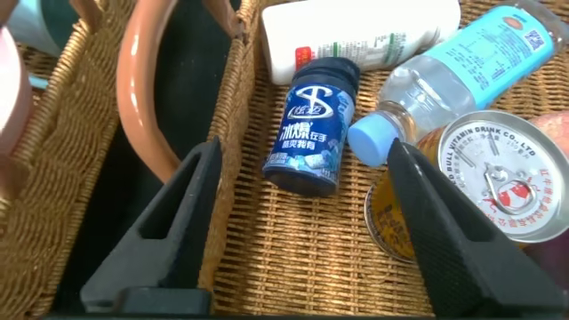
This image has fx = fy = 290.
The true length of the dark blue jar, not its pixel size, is 94 mm.
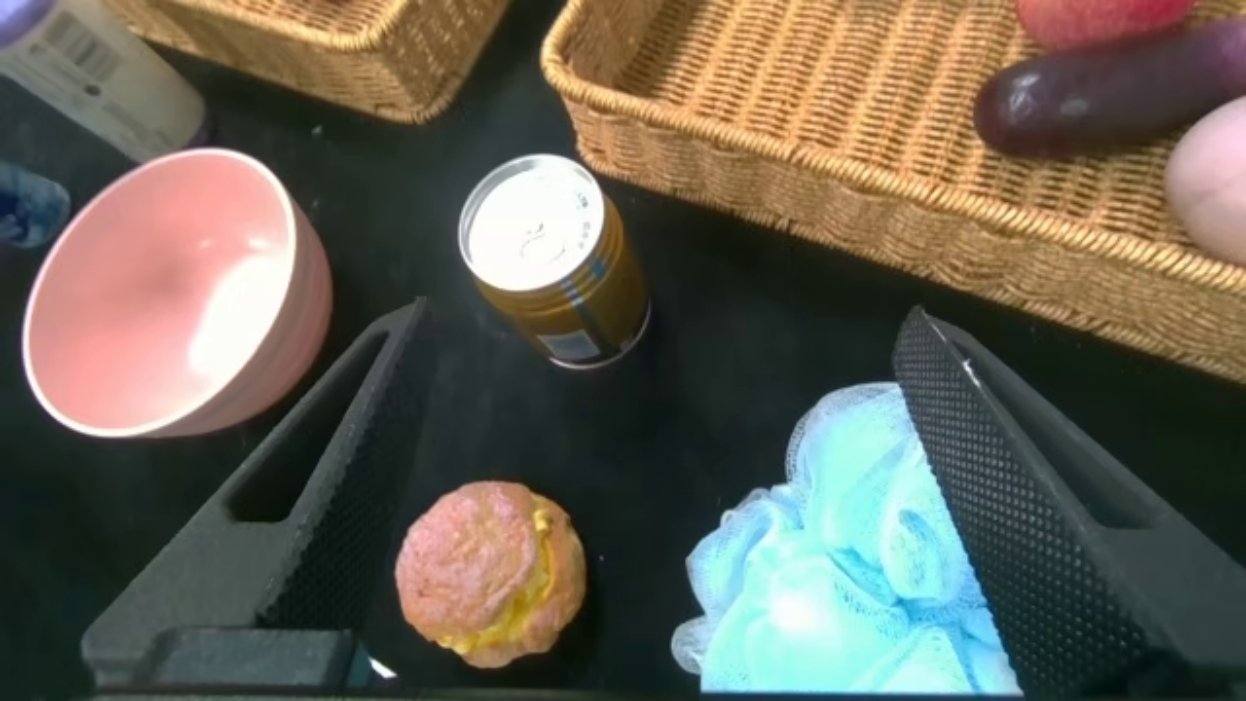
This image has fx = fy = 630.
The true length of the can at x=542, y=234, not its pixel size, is 103 mm.
